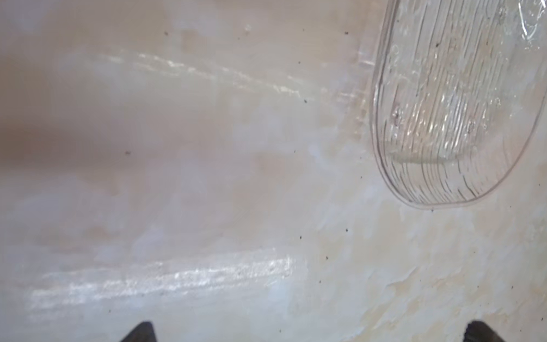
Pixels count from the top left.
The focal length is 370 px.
- depth reading for point (272,273) (cm): 18.1
- point (302,239) observed depth (cm): 18.2
- camera depth of point (221,168) (cm): 15.0
- measured distance point (392,34) to point (42,52) (cm): 13.8
- depth reading for point (495,321) (cm): 32.0
